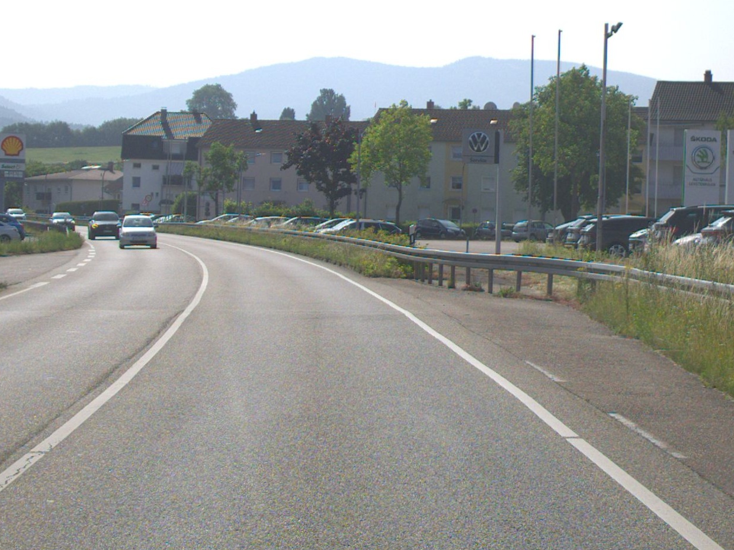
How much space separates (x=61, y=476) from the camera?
39.6 feet

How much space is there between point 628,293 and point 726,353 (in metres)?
12.2

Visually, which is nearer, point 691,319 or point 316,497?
point 316,497

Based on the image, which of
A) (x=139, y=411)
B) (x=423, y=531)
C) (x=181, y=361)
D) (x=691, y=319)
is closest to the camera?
(x=423, y=531)

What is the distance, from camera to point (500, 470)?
41.5 feet

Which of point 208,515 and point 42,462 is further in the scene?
point 42,462

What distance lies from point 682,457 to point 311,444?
8.28 ft

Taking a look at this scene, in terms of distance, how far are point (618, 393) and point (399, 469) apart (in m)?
6.18

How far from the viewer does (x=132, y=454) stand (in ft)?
43.7

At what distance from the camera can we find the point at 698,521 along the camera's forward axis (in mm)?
10539

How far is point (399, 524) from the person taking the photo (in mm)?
10341

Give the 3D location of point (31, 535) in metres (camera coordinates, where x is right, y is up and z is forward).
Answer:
(-1.62, -1.25, 9.86)

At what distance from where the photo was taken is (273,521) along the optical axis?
10392 mm

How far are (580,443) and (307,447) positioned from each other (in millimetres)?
1911

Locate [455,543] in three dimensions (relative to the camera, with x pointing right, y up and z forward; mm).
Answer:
(425, -1275, 9726)

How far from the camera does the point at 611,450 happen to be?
540 inches

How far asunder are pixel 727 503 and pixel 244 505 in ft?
8.66

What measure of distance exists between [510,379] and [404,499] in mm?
8403

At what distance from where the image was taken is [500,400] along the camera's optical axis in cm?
1742

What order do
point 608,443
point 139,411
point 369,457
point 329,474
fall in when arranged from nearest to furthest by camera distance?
point 329,474, point 369,457, point 608,443, point 139,411

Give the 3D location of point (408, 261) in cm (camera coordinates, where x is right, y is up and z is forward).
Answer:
(107, 35, 5254)

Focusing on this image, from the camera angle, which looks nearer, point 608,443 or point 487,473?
point 487,473

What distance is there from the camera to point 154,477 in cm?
1217
